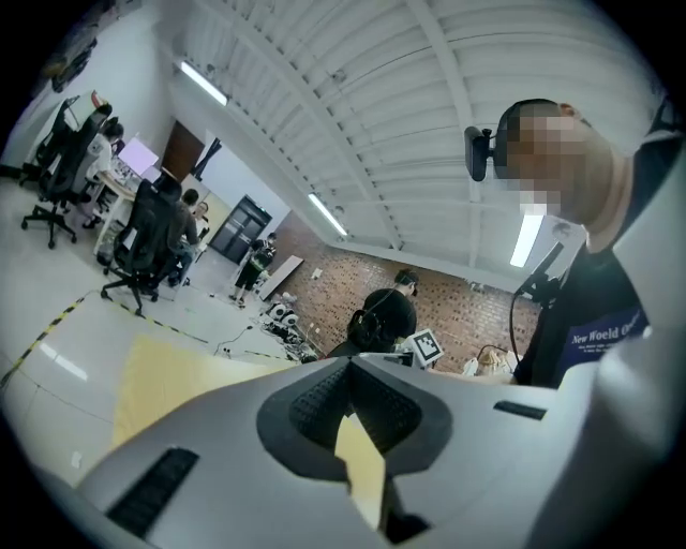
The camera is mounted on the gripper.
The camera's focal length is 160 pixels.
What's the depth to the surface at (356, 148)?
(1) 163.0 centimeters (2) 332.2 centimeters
1

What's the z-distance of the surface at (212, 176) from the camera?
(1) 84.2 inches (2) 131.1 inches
2

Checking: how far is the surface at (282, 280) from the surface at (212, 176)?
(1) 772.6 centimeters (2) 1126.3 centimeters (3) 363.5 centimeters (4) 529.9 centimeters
3

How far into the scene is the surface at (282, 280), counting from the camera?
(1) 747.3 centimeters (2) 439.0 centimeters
2

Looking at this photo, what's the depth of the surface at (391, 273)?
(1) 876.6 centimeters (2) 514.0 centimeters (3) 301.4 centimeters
3

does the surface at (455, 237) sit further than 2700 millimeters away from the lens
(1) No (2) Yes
1

